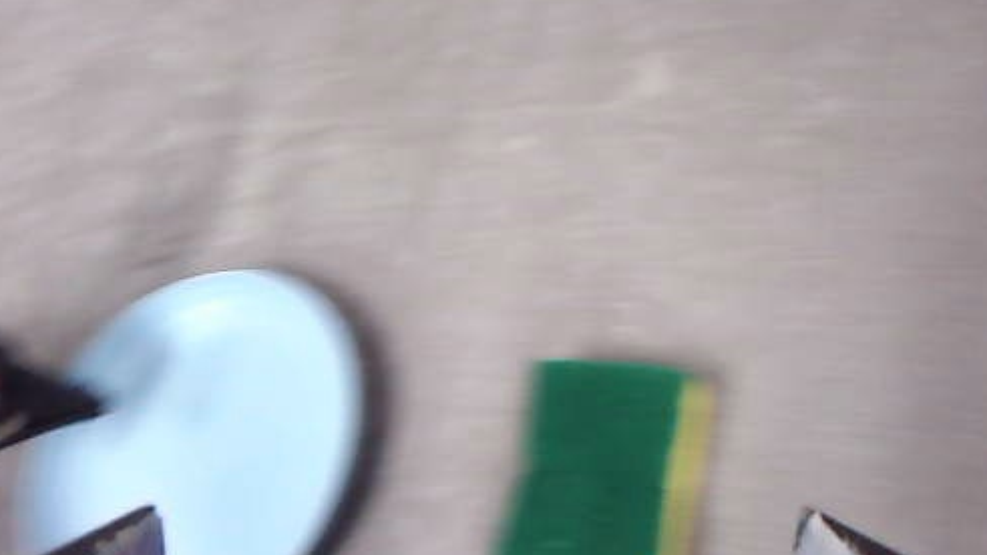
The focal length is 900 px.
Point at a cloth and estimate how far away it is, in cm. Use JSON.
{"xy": [602, 489], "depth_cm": 35.5}
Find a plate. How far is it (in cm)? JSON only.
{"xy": [208, 451], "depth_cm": 47.4}
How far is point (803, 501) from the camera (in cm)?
35.1
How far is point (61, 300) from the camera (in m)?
0.582
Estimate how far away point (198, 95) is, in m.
0.611
